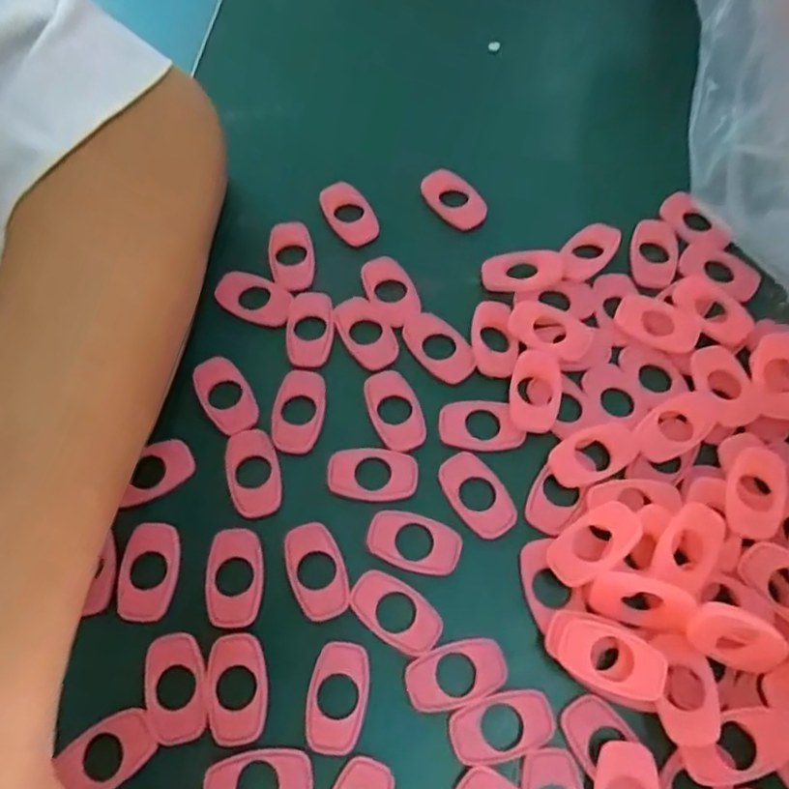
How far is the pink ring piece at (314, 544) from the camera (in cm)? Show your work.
Endpoints: (301, 525), (332, 618)
Actual size ≈ 3.4 cm
Size in the image = sqrt((332 - 301)^2 + (618 - 525)^2) = 98 px
Focal length ≈ 670 px
Distance from the camera = focal length * actual size / size in the image = 670 * 3.4 / 98 = 23.2 cm
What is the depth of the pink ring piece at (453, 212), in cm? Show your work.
Endpoints: (427, 174), (480, 224)
Actual size ≈ 3.2 cm
Size in the image = sqrt((480 - 427)^2 + (224 - 174)^2) = 73 px
Distance from the camera = focal length * actual size / size in the image = 670 * 3.2 / 73 = 29.4 cm
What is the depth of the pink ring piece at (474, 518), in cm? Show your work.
Endpoints: (447, 458), (504, 534)
Actual size ≈ 3.4 cm
Size in the image = sqrt((504 - 447)^2 + (534 - 458)^2) = 95 px
Distance from the camera = focal length * actual size / size in the image = 670 * 3.4 / 95 = 24.0 cm
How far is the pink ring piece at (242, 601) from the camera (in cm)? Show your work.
Endpoints: (234, 528), (234, 628)
Actual size ≈ 3.4 cm
Size in the image = 628 - 528 = 100 px
Distance from the camera = focal length * actual size / size in the image = 670 * 3.4 / 100 = 22.8 cm
